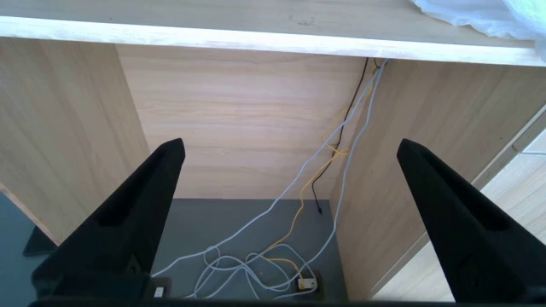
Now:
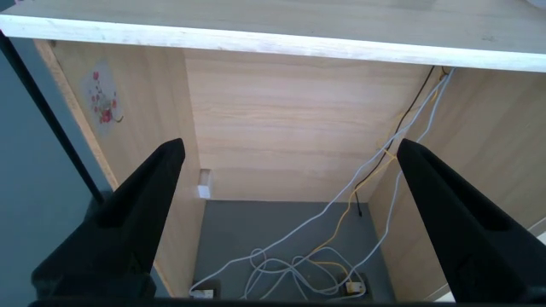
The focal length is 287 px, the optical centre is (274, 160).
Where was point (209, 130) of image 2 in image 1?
[156, 126]
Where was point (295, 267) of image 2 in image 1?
[248, 264]
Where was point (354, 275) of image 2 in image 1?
[307, 272]
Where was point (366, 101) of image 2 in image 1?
[308, 96]
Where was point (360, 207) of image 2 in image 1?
[319, 204]
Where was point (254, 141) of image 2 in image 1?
[203, 137]
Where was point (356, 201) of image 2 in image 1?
[314, 198]
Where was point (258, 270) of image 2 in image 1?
[210, 268]
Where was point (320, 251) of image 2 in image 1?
[275, 247]
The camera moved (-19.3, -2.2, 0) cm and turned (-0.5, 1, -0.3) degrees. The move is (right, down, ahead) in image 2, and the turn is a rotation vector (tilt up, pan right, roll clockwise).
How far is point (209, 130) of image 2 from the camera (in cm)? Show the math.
In image 1: (156, 126)
Lens distortion: small
Corrected for the turn = (156, 126) rotated by (0.5, -1, 0.3) degrees = (150, 123)
Disparity in x = 150 - 209 = -59 px
Pixels from centre = 150 - 274 = -124 px
Depth = (focal length * move right - pixels from centre * move ahead) / disparity = (287 * (-19.3) - (-124) * 0) / (-59) = (-5539.1 - 0) / (-59) = -5539.1 / (-59) = 93.9 cm
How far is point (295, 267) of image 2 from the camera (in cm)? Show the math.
In image 1: (248, 264)
Lens distortion: small
Corrected for the turn = (248, 264) rotated by (0.5, -1, 0.3) degrees = (242, 261)
Disparity in x = 242 - 295 = -53 px
Pixels from centre = 242 - 274 = -32 px
Depth = (focal length * move right - pixels from centre * move ahead) / disparity = (287 * (-19.3) - (-32) * 0) / (-53) = (-5539.1 - 0) / (-53) = -5539.1 / (-53) = 104.5 cm
